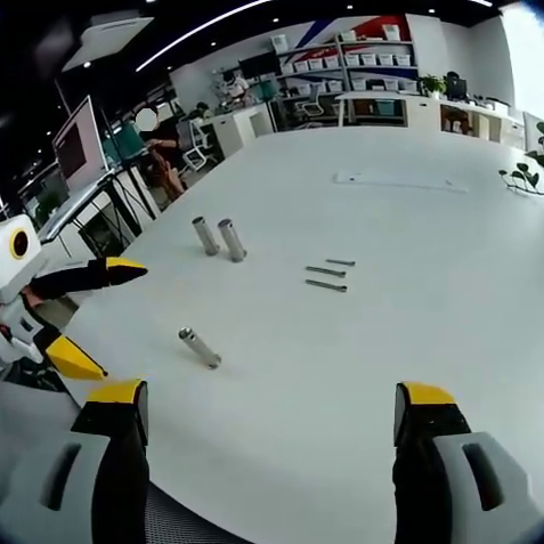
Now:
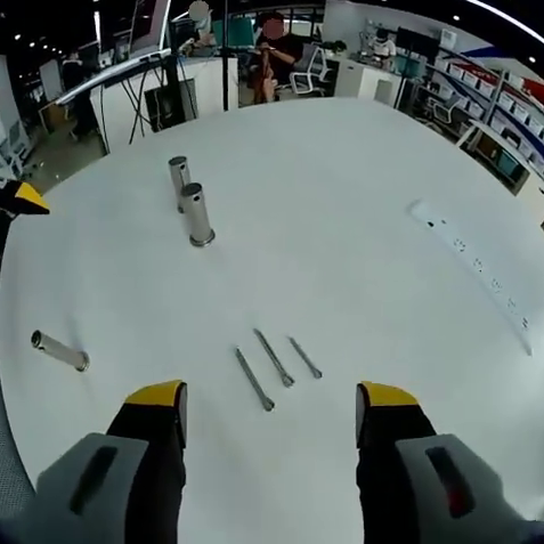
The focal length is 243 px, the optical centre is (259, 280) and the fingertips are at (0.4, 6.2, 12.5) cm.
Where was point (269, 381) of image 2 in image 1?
[333, 279]
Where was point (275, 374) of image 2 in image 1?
[333, 276]
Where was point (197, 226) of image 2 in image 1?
[235, 249]
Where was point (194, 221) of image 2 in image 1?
[232, 246]
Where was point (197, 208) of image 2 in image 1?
[232, 234]
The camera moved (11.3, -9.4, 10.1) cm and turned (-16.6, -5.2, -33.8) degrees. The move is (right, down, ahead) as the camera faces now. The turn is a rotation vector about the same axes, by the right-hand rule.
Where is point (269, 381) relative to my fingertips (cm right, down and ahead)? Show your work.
Match in image 1: (333, 279)
Lens distortion: small
Corrected for the turn = (333, 279) rotated by (16.6, 5.2, 33.8) degrees = (366, 261)
Parallax in y = 261 - 381 = -120 px
Pixels from centre = 261 - 280 = -19 px
Depth = (focal length · move down - pixels from centre · move ahead) / parallax = (243 · (-9.4) - (-19) · 10.1) / (-120) = (-2284.2 - (-191.9)) / (-120) = -2092.3 / (-120) = 17.4 cm
Right of the camera ≈ 0.8 cm
Down from the camera ≈ 7.7 cm
Offset = (right, down, depth) - fingertips = (0.8, 7.7, 17.4) - (0.4, 6.2, 12.5) = (0.4, 1.5, 4.9) cm
Between the fingers? no
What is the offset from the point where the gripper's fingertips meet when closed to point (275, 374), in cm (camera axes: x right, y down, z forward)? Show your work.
Match in image 1: (333, 276)
Lens distortion: small
Corrected for the turn = (333, 276) rotated by (16.6, 5.2, 33.8) degrees = (368, 258)
Parallax in y = 258 - 374 = -116 px
Pixels from centre = 258 - 280 = -22 px
Depth = (focal length · move down - pixels from centre · move ahead) / parallax = (243 · (-9.4) - (-22) · 10.1) / (-116) = (-2284.2 - (-222.2)) / (-116) = -2062 / (-116) = 17.8 cm
Right of the camera ≈ 1.2 cm
Down from the camera ≈ 7.3 cm
Offset = (right, down, depth) - fingertips = (1.2, 7.3, 17.8) - (0.4, 6.2, 12.5) = (0.8, 1.1, 5.3) cm
Between the fingers? no
